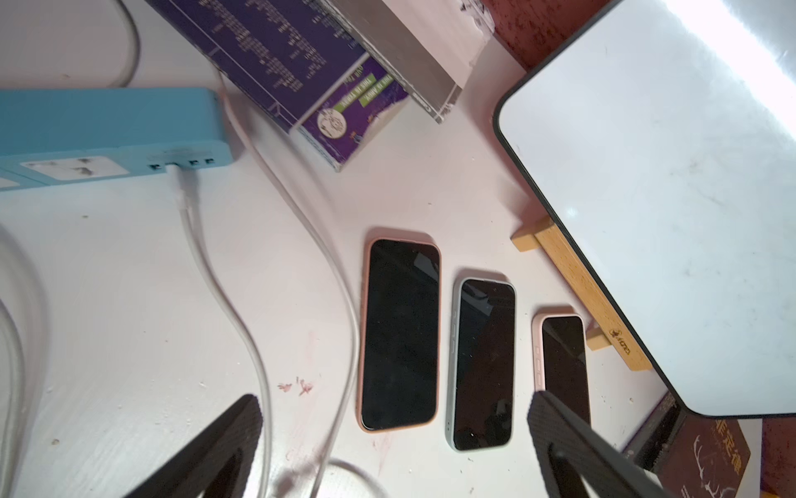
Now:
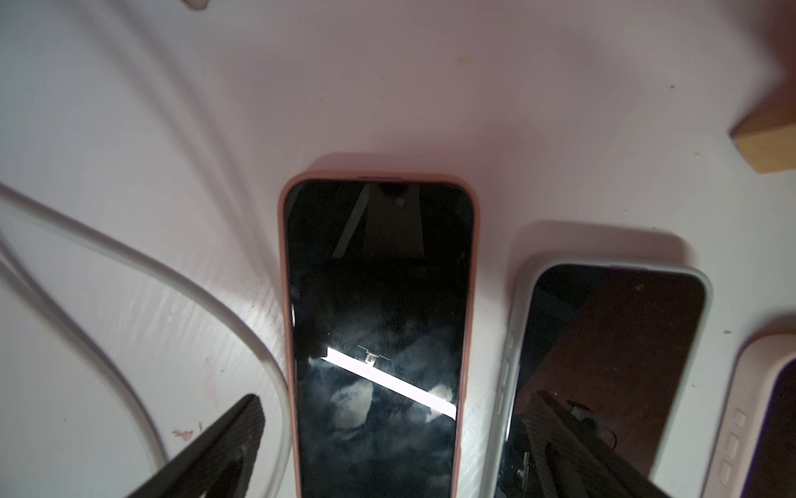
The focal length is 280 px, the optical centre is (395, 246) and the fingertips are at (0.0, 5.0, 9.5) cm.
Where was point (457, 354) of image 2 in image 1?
[436, 320]
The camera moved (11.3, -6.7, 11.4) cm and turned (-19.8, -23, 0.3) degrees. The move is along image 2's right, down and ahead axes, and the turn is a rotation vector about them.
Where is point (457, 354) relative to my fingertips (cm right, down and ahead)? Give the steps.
Same point in image 1: (436, 320)
Lens distortion: small
With the camera's turn undone = (436, 320) rotated by (19.8, 23, -0.3) degrees = (563, 223)
Disparity in y = 223 - 354 = -131 px
Pixels from centre = 223 - 246 = -23 px
Depth = (focal length * move down - pixels from centre * move ahead) / disparity = (280 * (-6.7) - (-23) * 11.4) / (-131) = (-1876 - (-262.2)) / (-131) = -1613.8 / (-131) = 12.3 cm
Right of the camera: about 2.8 cm
Down from the camera: about 4.5 cm
From the fingertips = (right, down, depth) - fingertips = (2.8, 4.5, 12.3) - (0.0, 5.0, 9.5) = (2.8, -0.5, 2.8) cm
Between the fingers? no
